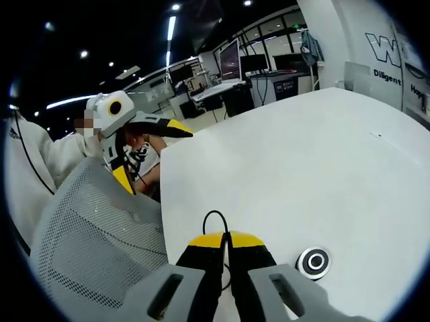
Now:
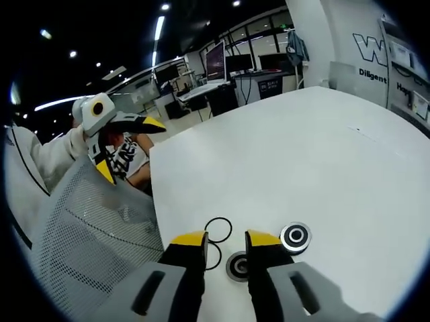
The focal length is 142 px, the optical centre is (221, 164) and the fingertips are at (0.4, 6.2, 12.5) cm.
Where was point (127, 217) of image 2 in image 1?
[137, 218]
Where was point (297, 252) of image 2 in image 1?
[313, 279]
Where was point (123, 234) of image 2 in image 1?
[131, 237]
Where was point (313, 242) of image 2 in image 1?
[333, 269]
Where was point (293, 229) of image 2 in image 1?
[313, 254]
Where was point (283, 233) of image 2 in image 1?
[302, 258]
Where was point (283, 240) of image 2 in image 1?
[300, 266]
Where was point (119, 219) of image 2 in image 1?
[128, 220]
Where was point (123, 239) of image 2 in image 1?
[130, 244]
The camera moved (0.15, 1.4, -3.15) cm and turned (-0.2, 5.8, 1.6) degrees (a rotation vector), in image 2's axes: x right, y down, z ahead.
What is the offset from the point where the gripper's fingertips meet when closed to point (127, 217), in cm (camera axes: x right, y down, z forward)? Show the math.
In image 1: (137, 218)
Lens distortion: too large to triangulate
Depth by eye ≈ 20.2 cm
Right of the camera ≈ -16.9 cm
Down from the camera ≈ 9.6 cm
From the fingertips = (right, down, depth) - fingertips = (-16.9, 9.6, 20.2) - (0.4, 6.2, 12.5) = (-17.3, 3.4, 7.7) cm
Would closing now pinch that exact spot? no
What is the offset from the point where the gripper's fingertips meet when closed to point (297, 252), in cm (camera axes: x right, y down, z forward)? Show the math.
In image 1: (313, 279)
Lens distortion: too large to triangulate
Depth by eye ≈ 13.0 cm
Right of the camera ≈ 9.1 cm
Down from the camera ≈ 10.6 cm
From the fingertips = (right, down, depth) - fingertips = (9.1, 10.6, 13.0) - (0.4, 6.2, 12.5) = (8.7, 4.4, 0.5) cm
Would closing now pinch that exact spot? no
